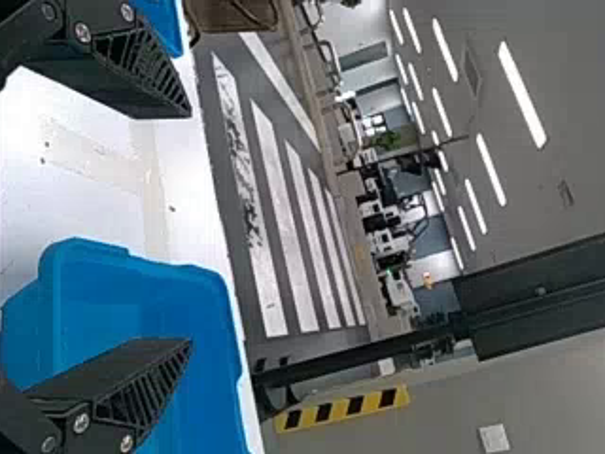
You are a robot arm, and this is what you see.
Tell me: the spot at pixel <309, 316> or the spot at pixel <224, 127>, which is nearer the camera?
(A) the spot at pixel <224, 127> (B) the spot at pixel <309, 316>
A
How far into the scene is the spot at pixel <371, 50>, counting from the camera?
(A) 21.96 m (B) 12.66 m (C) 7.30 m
C
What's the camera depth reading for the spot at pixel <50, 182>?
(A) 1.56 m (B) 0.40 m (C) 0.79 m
B
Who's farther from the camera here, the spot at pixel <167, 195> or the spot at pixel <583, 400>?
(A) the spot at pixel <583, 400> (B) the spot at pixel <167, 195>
A
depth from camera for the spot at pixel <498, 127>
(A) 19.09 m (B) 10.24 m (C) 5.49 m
C
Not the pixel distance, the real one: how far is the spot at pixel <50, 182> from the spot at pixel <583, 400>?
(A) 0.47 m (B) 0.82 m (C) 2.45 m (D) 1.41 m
C
